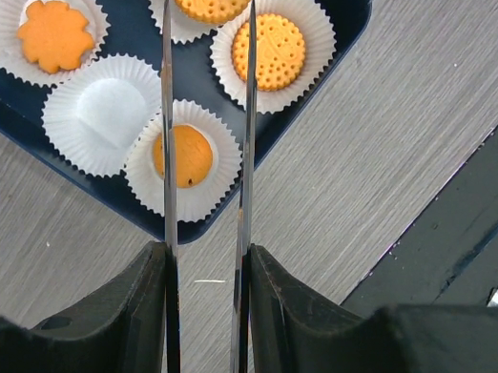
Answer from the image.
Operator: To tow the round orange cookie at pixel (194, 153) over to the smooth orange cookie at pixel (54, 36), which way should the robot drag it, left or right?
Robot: left
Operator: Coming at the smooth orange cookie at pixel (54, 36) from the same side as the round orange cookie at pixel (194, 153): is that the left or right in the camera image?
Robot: right
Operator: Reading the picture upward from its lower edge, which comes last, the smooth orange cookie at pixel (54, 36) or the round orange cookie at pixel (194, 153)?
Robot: the smooth orange cookie
